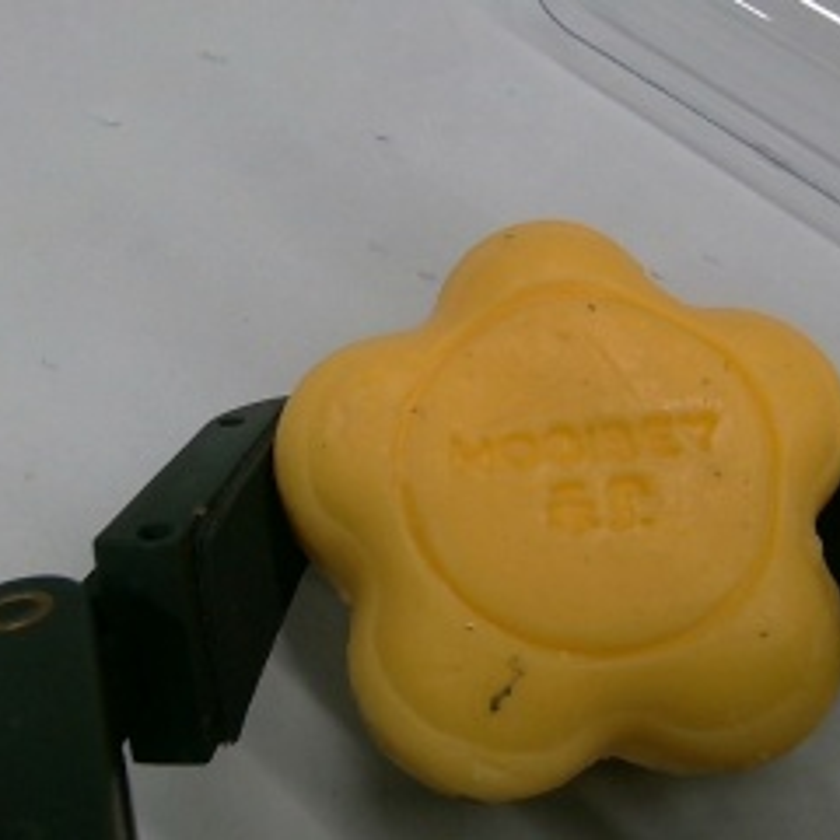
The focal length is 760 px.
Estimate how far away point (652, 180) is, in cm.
13.2
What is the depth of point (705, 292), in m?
0.124
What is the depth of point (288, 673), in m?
0.098
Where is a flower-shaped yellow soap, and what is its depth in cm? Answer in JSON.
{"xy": [561, 460], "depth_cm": 7.5}
